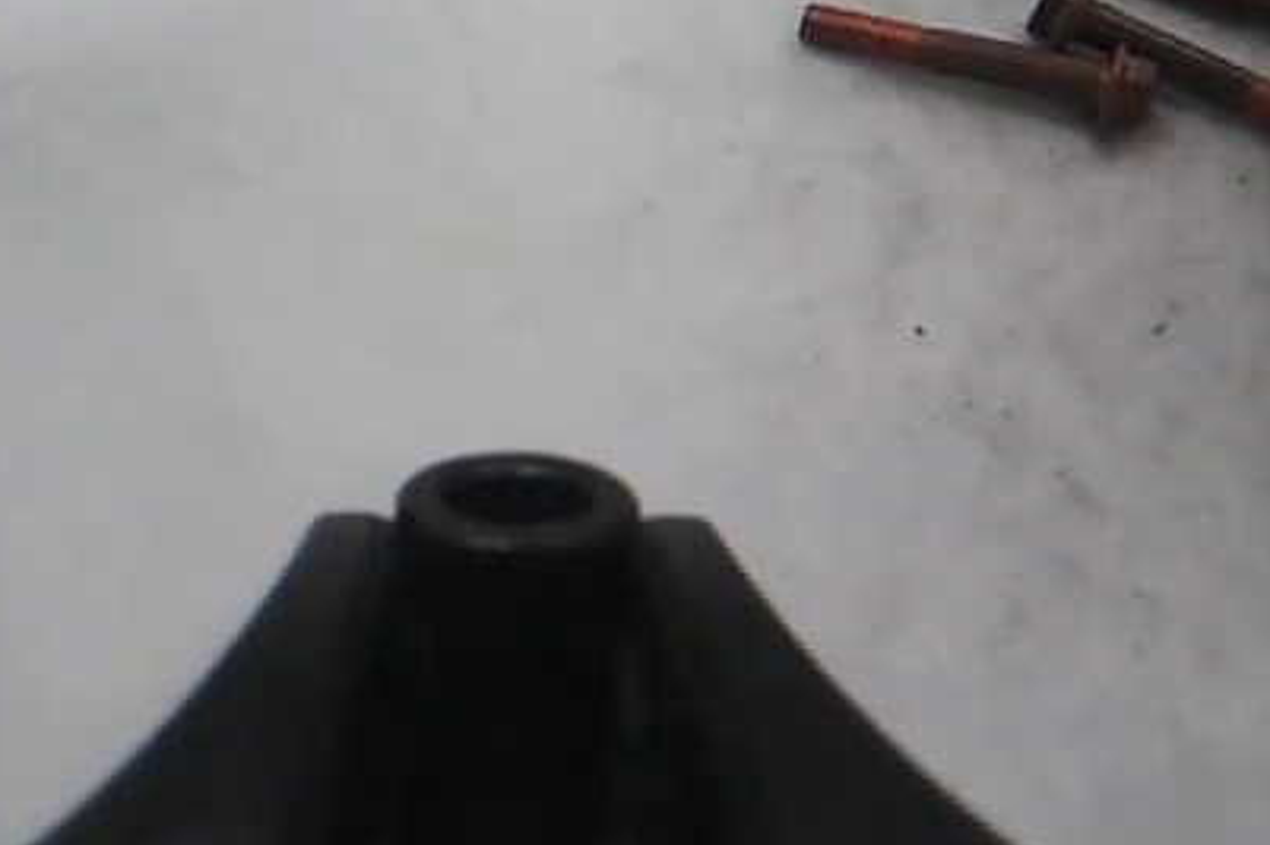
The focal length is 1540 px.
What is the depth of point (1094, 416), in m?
0.306
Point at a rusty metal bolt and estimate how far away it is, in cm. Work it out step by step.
Pixel: (1119, 87)
Opposite edges: (805, 43), (1149, 97)
Span in pixels = √((1149 − 805)² + (97 − 43)²) = 348 px
True span ≈ 7.3 cm
Distance from the camera = focal length × true span ÷ span in pixels = 1540 × 7.3 ÷ 348 = 32.3 cm
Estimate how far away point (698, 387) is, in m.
0.309
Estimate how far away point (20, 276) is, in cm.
32.2
